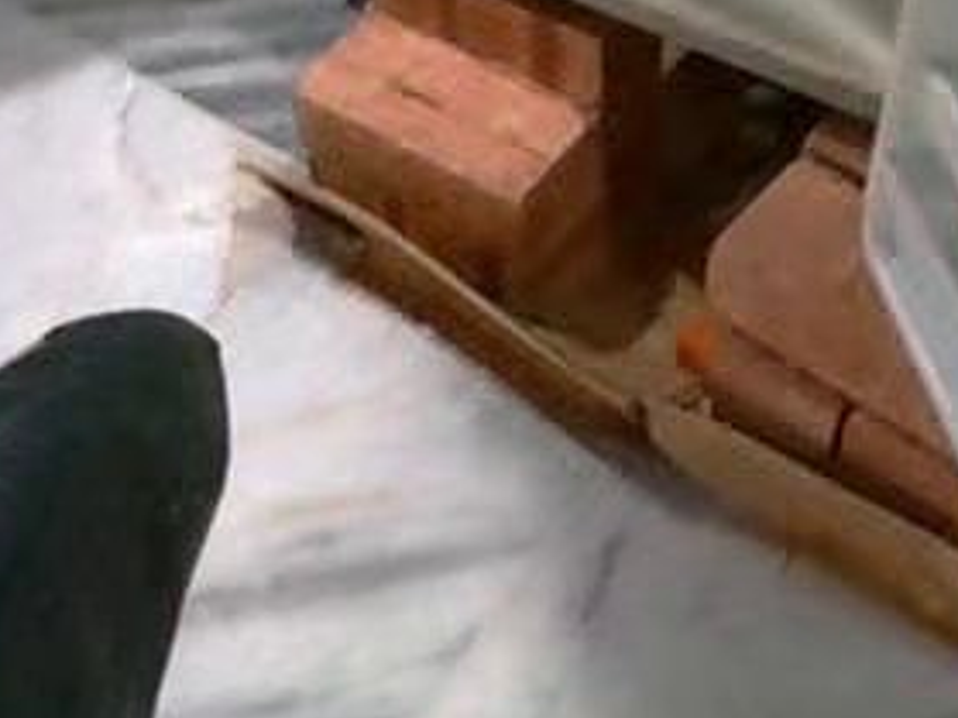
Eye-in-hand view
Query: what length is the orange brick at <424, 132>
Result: I make the orange brick at <424, 132> about 213 millimetres.
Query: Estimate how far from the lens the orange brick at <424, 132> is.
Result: Approximately 928 millimetres.
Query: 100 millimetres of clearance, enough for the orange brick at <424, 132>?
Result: No
